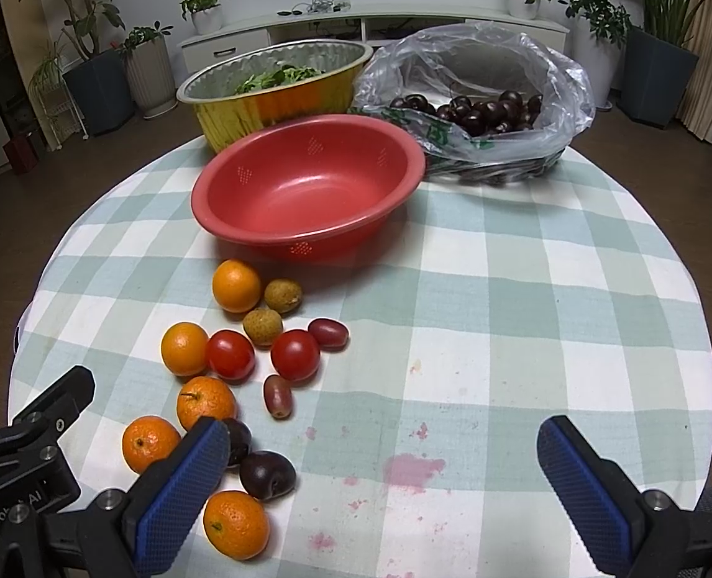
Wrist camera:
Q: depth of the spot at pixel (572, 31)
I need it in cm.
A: 141.5 cm.
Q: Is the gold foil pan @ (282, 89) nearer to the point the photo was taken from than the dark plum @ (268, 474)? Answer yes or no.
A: No.
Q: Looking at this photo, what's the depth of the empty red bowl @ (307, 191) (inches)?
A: 14.6 in.
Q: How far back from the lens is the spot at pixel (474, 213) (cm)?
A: 33.4 cm.
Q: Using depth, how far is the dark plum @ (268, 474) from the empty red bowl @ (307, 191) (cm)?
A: 27.3 cm.
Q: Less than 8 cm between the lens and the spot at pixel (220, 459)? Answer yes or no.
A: No.
